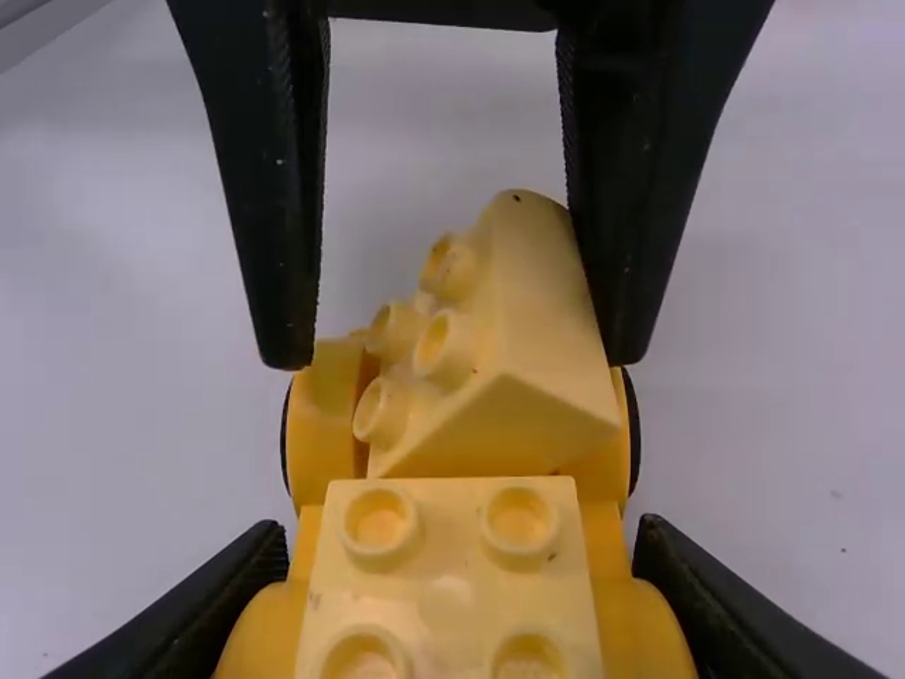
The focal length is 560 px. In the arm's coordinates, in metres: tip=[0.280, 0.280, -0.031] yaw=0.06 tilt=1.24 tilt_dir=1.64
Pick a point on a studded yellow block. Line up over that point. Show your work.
Studded yellow block: at (451, 601)
Spot straight below the gripper: (458, 549)
Offset right in the image ≈ 0.000 m
Offset up in the image ≈ -0.019 m
Image right, in the arm's axes = (cos(yaw), sin(yaw)) = (cos(0.06), sin(0.06)) = (0.998, 0.060)
Image up, in the arm's axes = (-sin(yaw), cos(yaw)) = (-0.060, 0.998)
Move = offset right * image right + offset up * image up = 0.000 * (0.998, 0.060) + (-0.019) * (-0.060, 0.998) = (0.001, -0.019) m
New position = tip + move = (0.280, 0.280) + (0.001, -0.019) = (0.281, 0.261) m
Distance to move = sqrt(0.001^2 + (-0.019)^2) = 0.019 m
Already lined up (within 0.02 m)? 0.019 < 0.02, so yes
